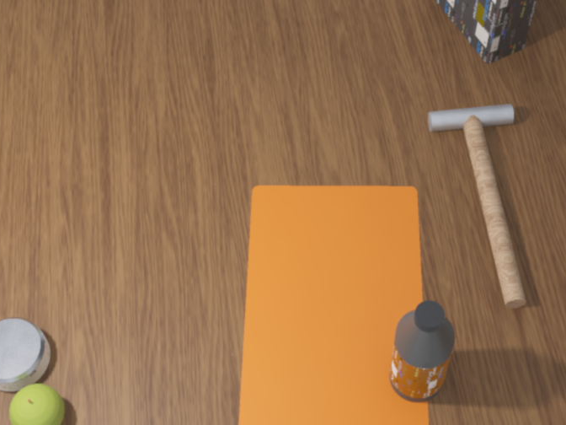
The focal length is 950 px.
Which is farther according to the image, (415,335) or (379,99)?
(379,99)

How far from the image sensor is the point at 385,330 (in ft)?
3.752

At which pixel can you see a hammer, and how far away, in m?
[487, 187], 1.215 m

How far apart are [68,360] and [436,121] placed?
1.872 ft

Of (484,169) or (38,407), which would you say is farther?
(484,169)

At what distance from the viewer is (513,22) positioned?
129.6 centimetres

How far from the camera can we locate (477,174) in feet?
4.040

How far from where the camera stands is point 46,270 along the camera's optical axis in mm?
1205

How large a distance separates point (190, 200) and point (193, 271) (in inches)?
4.19

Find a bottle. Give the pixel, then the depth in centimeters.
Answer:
[421,352], 98.8 centimeters

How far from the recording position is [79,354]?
1143 mm

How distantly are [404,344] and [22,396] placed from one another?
0.431m

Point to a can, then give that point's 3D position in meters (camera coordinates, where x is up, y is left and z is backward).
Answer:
[12, 354], at (-0.167, 0.319, -1.108)

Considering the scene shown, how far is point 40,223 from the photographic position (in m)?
1.242

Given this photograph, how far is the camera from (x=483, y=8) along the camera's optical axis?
4.249 feet

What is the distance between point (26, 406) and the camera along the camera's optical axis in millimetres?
1051

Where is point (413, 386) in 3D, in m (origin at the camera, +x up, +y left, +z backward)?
(-0.193, -0.145, -1.055)

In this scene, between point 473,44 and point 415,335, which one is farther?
point 473,44

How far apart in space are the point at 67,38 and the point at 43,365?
533 millimetres

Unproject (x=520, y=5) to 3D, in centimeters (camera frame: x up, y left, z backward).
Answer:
(27.6, -31.7, -127.2)
